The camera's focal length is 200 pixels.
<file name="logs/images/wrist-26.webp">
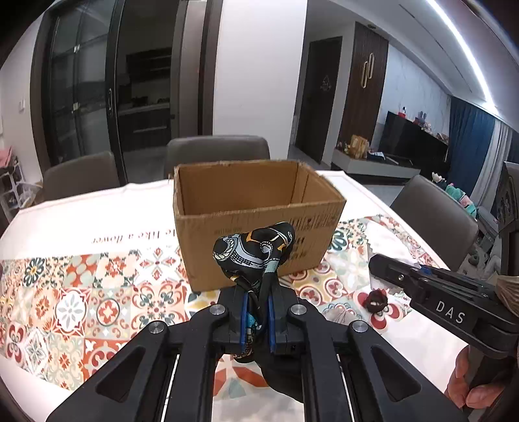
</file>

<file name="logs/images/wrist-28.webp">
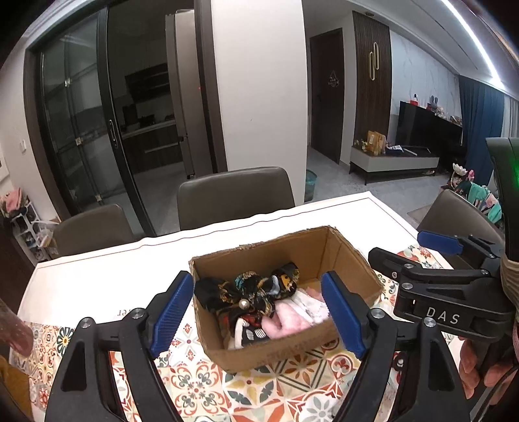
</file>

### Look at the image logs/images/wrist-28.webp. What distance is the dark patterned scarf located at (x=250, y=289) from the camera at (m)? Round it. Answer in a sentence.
I'd say 0.3m.

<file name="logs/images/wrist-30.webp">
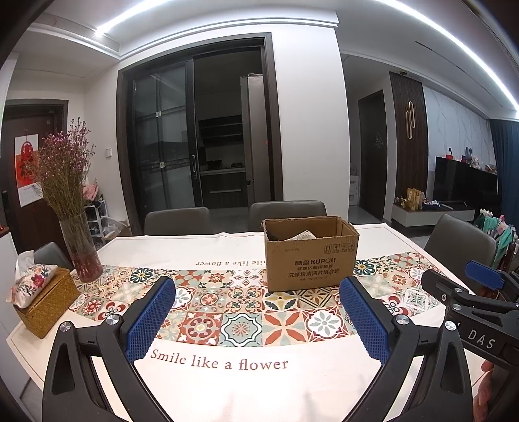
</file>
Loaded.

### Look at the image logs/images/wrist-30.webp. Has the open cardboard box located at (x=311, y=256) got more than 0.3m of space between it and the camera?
Yes

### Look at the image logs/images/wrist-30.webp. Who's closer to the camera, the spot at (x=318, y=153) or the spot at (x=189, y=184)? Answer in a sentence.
The spot at (x=318, y=153) is closer to the camera.

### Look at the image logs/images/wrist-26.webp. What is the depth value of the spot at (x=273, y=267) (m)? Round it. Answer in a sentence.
The spot at (x=273, y=267) sits about 0.1m away.

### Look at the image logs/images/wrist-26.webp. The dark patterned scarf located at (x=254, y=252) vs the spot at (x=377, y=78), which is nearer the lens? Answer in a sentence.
The dark patterned scarf located at (x=254, y=252) is closer.

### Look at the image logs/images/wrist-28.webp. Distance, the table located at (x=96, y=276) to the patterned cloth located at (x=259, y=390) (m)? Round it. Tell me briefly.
Around 0.5m, point to point.

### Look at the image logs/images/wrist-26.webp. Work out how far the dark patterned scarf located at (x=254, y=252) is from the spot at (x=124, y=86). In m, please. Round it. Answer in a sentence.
That's roughly 3.9m.

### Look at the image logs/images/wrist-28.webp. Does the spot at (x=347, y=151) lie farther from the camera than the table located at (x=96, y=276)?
Yes

